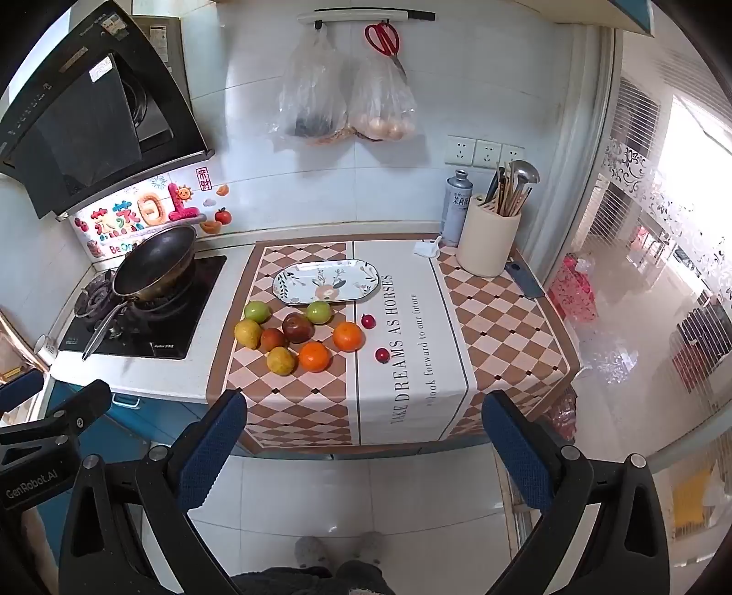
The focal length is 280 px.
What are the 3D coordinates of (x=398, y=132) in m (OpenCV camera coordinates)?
(0.082, -0.435, 0.592)

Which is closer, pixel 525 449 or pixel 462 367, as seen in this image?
pixel 525 449

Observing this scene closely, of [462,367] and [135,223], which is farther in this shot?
[135,223]

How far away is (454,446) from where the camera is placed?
1166mm

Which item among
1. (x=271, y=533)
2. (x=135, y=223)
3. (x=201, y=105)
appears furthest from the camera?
(x=271, y=533)

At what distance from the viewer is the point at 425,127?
66.3cm

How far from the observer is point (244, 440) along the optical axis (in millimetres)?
684

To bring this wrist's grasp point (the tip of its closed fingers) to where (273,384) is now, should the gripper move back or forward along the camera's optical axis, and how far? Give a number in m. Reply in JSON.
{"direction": "forward", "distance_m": 0.433}

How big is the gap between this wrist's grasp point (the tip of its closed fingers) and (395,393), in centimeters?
44.4

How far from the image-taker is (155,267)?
2.392ft

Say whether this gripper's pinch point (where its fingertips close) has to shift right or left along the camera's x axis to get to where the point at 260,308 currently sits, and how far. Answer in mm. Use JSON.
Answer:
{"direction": "left", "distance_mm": 253}

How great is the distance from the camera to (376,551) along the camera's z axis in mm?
813

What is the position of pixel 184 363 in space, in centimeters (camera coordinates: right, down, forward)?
(-44.7, 13.0, 59.1)

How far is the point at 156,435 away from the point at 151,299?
701 millimetres

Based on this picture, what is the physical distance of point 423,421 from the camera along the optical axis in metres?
0.640

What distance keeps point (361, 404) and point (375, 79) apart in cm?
73.8

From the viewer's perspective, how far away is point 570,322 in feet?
2.424

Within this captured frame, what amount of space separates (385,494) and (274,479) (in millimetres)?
500

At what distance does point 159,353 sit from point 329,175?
698 mm

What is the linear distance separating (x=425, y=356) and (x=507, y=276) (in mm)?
409

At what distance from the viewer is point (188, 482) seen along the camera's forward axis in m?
0.062

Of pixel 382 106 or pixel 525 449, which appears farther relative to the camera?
pixel 382 106

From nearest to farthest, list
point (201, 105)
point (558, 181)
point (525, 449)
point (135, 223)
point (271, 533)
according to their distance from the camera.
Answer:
point (525, 449) < point (201, 105) < point (558, 181) < point (135, 223) < point (271, 533)

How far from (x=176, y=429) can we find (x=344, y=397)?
2.246 ft

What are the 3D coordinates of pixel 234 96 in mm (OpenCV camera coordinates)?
(-356, -582, 543)

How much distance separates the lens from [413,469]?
111.9cm

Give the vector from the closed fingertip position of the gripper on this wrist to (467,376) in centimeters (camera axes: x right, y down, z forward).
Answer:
(22.0, 10.6, 44.0)
